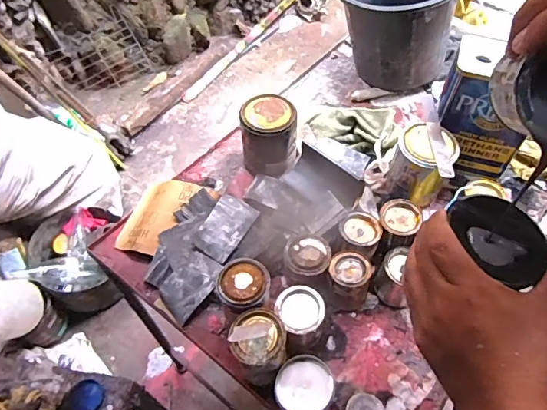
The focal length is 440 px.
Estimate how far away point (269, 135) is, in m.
0.79
